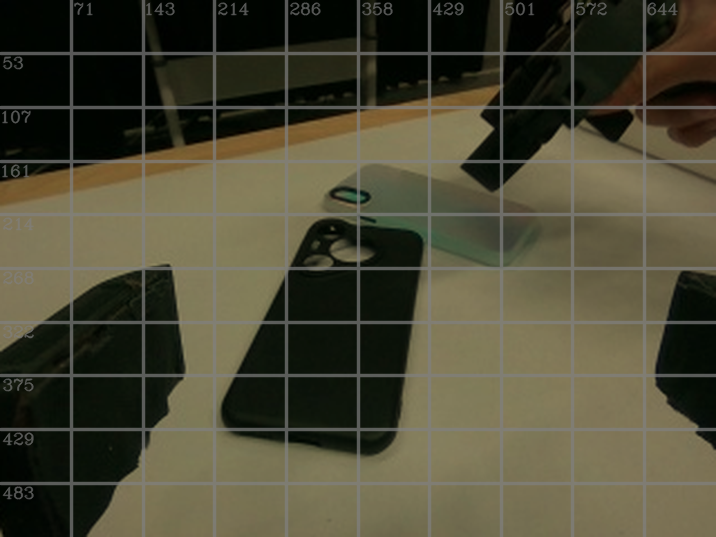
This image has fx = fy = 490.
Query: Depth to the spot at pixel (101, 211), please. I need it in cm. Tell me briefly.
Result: 36.4 cm or so.
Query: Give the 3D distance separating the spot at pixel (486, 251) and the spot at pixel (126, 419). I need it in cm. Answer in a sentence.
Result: The distance is about 26.1 cm.
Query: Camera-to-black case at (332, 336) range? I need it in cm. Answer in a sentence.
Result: The camera is 24.4 cm from the black case at (332, 336).
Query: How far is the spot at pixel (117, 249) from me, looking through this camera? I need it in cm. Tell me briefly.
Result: Roughly 32.4 cm.
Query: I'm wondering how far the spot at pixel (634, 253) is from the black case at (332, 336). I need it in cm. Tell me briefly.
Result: Straight line: 21.5 cm.
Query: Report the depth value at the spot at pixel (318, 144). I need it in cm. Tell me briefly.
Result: Looks like 46.1 cm.
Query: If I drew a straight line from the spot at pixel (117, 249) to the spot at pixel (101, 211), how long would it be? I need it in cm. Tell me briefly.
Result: Roughly 5.9 cm in a straight line.
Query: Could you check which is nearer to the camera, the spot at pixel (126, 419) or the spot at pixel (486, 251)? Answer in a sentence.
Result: The spot at pixel (126, 419) is in front.
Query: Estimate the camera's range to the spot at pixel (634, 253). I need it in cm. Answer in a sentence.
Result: I'd say 31.7 cm.
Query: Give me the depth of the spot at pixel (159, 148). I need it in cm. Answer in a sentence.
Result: Its depth is about 190.3 cm.
